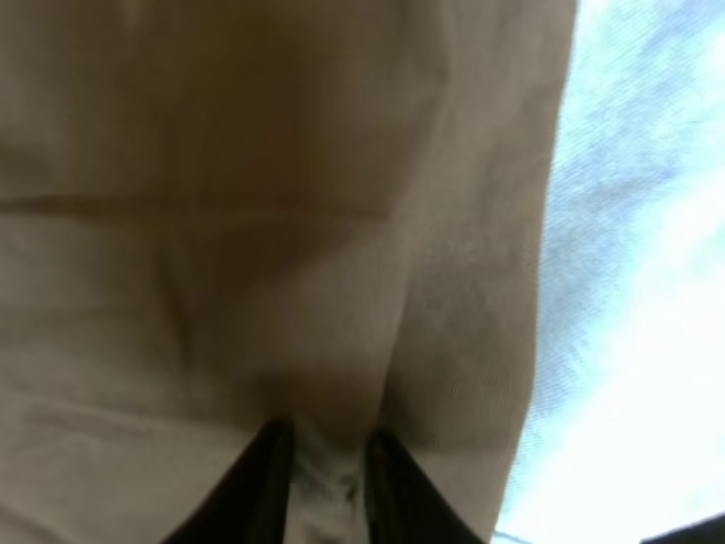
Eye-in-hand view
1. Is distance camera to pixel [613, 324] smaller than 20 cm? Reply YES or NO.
YES
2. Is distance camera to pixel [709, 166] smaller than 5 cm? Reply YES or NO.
NO
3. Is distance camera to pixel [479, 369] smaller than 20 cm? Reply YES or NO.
YES
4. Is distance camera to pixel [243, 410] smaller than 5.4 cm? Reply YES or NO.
NO
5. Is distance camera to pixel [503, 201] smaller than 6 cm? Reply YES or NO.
NO
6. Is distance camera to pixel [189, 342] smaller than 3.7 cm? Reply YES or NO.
NO
